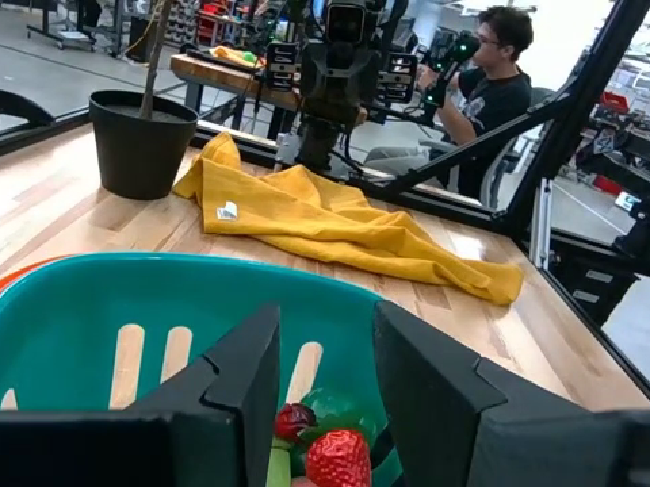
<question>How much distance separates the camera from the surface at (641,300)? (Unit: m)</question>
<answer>3.358m</answer>
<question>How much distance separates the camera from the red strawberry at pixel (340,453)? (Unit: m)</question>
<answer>0.204m</answer>
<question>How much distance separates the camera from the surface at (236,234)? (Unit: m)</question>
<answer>0.484m</answer>
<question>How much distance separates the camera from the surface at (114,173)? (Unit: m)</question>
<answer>0.476m</answer>
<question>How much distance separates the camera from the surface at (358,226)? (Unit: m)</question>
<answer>0.541m</answer>
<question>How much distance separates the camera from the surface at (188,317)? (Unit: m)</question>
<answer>0.241m</answer>
